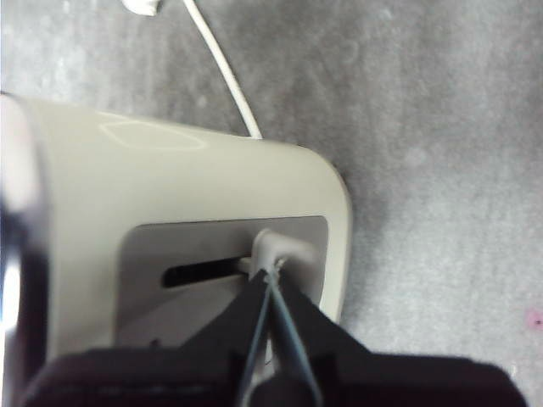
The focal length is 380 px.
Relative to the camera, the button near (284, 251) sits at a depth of 5.7 in.
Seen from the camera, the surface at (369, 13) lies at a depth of 8.5 in.
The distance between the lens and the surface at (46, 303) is 3.7 in.
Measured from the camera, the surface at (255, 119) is 10.7 in away.
